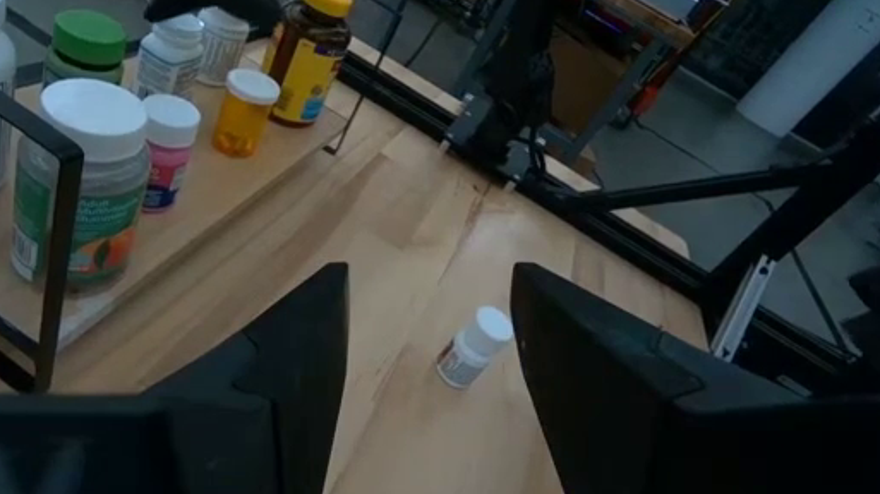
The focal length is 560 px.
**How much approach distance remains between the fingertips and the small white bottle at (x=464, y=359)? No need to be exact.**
approx. 28 cm

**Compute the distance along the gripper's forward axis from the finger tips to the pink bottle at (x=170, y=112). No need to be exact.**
approx. 27 cm

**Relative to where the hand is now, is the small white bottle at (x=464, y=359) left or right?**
right

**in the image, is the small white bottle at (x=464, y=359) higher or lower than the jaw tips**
lower

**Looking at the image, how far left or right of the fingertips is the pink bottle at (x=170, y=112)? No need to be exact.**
15 cm to the left

